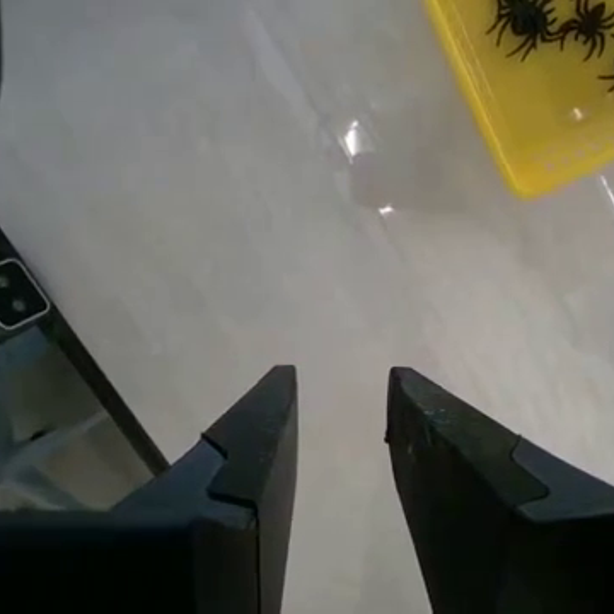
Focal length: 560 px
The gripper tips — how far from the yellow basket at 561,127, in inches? 9.2
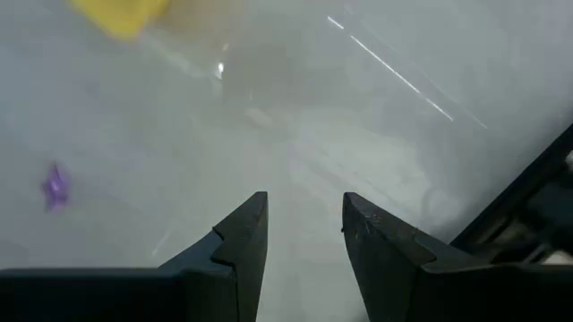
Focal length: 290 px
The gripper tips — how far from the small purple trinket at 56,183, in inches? 10.0
